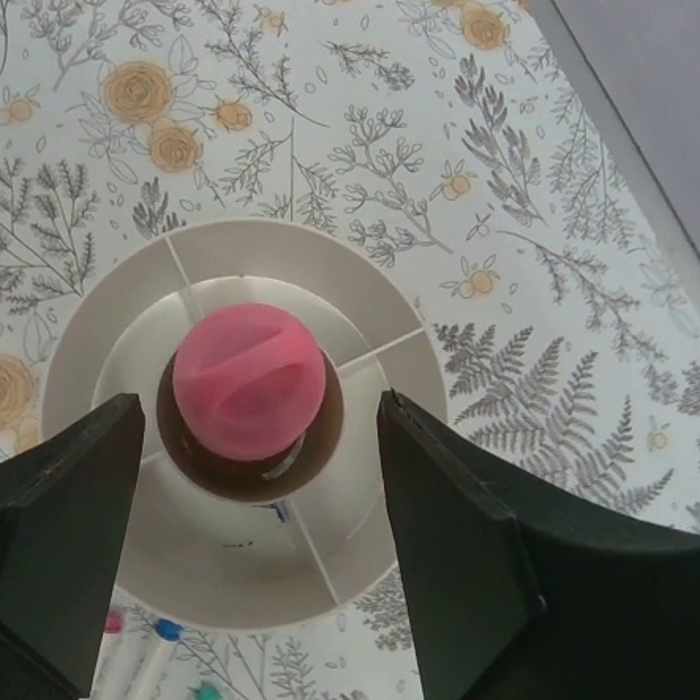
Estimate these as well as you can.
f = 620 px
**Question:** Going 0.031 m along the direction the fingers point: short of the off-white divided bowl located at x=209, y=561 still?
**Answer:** No.

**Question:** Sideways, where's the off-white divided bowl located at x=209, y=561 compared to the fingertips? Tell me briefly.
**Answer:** From here, 0.022 m to the left.

